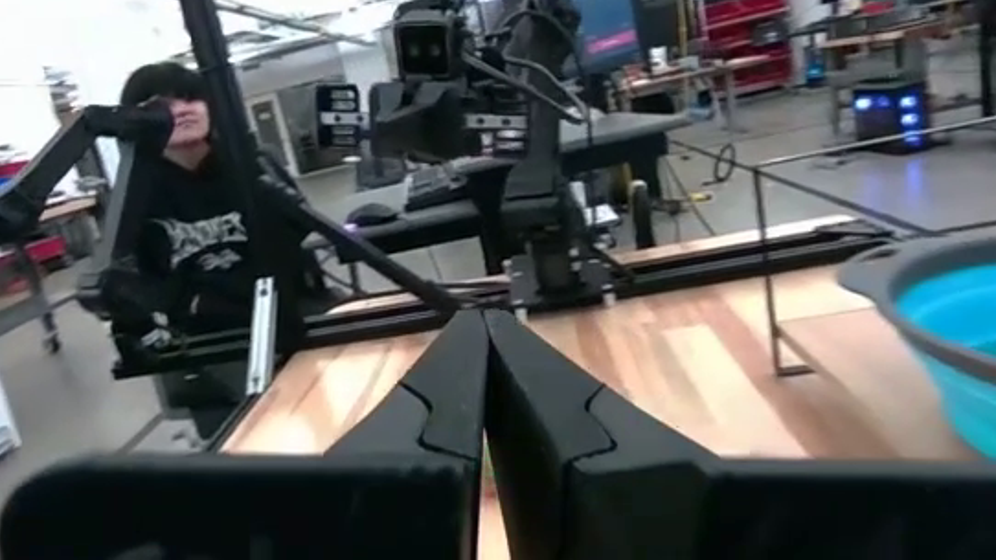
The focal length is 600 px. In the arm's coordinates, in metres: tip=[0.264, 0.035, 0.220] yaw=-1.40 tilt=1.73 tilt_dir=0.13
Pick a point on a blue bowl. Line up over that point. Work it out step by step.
Blue bowl: pixel (938, 281)
Spot straight below the gripper: below the image
Error right in the image ≈ 0.275 m
Error up in the image ≈ 0.243 m
Image right, in the arm's axes = (cos(yaw), sin(yaw)) = (cos(-1.40), sin(-1.40)) = (0.170, -0.985)
Image up, in the arm's axes = (-sin(yaw), cos(yaw)) = (0.985, 0.170)
Move = error right * image right + error up * image up = 0.275 * (0.170, -0.985) + 0.243 * (0.985, 0.170) = (0.286, -0.230) m
New position = tip + move = (0.264, 0.035) + (0.286, -0.230) = (0.550, -0.195) m
Length of the move = sqrt(0.286^2 + (-0.230)^2) = 0.367 m
Lined up before moving (within 0.02 m)? 0.367 >= 0.02, so no
